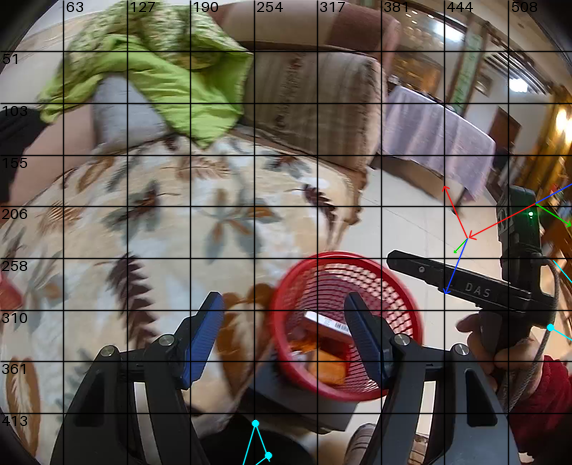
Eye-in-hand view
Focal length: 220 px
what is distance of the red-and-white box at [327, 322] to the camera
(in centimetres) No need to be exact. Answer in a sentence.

The depth is 30 cm.

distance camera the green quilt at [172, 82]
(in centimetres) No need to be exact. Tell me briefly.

48 cm.

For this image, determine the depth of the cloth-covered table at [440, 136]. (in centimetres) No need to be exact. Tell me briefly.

Looks like 124 cm.

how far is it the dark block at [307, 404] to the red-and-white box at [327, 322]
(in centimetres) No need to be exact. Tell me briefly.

Close to 16 cm.

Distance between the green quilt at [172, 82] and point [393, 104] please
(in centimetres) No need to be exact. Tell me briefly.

Approximately 152 cm.

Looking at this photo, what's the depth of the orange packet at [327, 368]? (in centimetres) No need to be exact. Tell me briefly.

Around 29 cm.

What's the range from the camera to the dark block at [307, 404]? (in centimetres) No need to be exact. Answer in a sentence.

Its depth is about 30 cm.

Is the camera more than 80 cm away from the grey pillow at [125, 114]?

nope

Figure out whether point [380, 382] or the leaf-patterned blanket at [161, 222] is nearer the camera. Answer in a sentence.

Point [380, 382] is in front.

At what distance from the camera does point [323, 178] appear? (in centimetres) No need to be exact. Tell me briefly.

Estimated at 49 cm.

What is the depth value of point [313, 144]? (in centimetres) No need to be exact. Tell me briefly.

Close to 56 cm.

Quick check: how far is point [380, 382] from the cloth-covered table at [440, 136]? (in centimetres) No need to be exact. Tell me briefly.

About 184 cm, straight-line.

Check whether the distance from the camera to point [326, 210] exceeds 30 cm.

yep

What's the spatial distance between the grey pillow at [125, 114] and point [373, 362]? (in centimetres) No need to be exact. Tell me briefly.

Somewhere around 72 cm.

